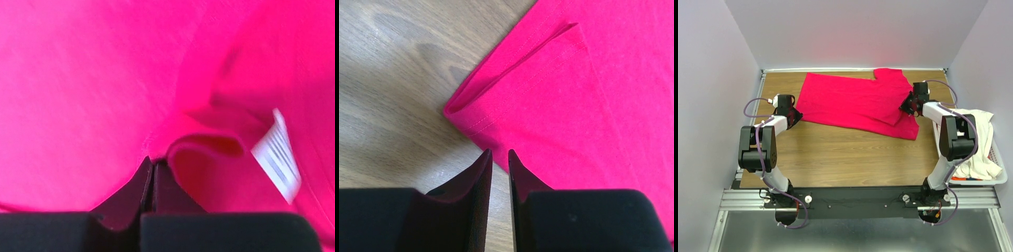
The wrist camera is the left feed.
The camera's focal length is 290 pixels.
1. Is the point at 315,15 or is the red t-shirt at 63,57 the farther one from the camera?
The red t-shirt at 63,57
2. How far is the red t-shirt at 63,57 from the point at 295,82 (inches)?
About 6.1 inches
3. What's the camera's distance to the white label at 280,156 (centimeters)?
About 13.1 centimeters
